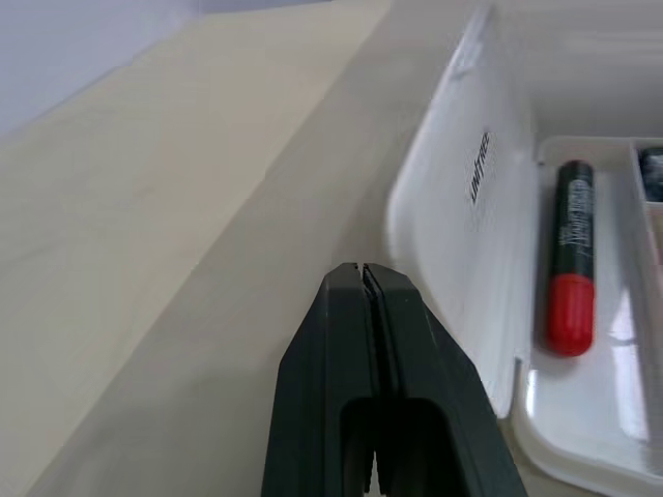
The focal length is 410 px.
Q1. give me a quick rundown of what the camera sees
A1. A dark gripper points into the view from the bottom, over a pale beige and grey surface. On the right is a white plastic container with compartments, holding a dark marker with a red end. Another dark item is partly visible at the right edge.

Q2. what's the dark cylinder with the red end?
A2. A marker

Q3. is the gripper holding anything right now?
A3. No, nothing in the jaws

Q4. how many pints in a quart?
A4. 2 pints

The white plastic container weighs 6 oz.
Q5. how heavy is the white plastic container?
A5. The white plastic container weighs 6 oz.

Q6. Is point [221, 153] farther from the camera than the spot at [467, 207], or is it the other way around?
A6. Point [221, 153]

